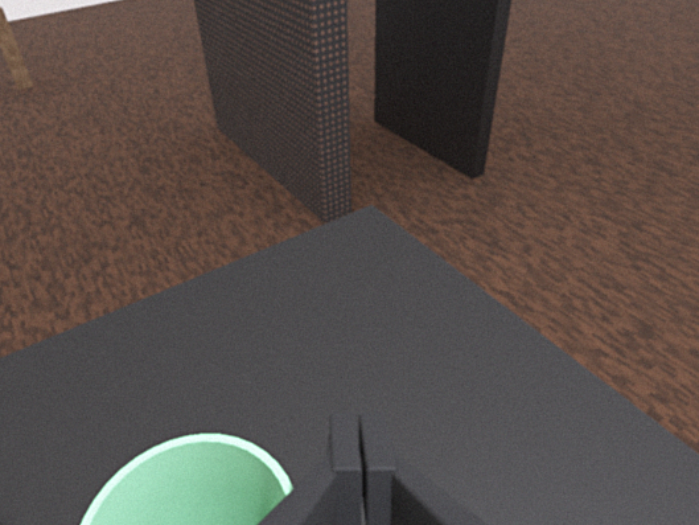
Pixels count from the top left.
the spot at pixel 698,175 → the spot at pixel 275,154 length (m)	1.45
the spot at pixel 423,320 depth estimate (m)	0.40
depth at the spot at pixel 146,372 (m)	0.37
